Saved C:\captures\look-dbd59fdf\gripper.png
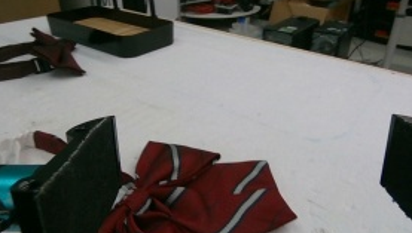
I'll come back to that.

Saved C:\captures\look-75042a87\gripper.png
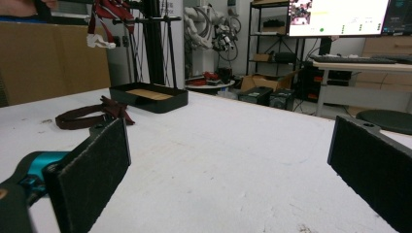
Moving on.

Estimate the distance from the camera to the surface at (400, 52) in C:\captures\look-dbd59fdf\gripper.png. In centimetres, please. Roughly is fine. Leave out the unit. 240
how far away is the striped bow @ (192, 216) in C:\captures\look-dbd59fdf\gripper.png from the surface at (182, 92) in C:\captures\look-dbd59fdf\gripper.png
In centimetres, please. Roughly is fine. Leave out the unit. 18
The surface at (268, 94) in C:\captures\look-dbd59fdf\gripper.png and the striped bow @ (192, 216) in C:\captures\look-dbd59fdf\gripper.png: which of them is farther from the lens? surface at (268, 94) in C:\captures\look-dbd59fdf\gripper.png
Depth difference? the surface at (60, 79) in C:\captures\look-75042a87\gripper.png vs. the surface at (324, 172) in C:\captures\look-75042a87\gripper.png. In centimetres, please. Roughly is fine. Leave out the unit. 137
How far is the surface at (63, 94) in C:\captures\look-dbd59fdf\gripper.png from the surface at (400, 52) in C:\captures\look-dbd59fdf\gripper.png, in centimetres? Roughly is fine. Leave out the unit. 267
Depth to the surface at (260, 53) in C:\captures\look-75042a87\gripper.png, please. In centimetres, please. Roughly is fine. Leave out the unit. 318
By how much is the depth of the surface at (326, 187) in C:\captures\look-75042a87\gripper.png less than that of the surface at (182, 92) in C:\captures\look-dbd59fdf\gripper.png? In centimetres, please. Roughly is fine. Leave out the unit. 12
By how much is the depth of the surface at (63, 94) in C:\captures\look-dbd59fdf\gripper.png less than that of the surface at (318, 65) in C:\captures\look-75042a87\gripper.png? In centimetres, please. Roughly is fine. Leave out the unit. 93
